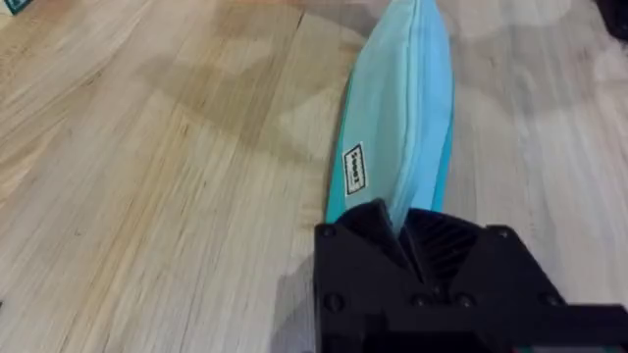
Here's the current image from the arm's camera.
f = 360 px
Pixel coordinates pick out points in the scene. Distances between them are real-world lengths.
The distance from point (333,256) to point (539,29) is 17.9 inches.
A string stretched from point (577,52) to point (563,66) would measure 1.6 inches.
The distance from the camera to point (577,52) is 16.6 inches.
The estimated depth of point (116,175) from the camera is 9.8 inches.
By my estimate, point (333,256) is 5.0 inches from the camera.
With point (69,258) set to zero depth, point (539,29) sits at 8.3 inches.
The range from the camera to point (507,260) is 4.6 inches.
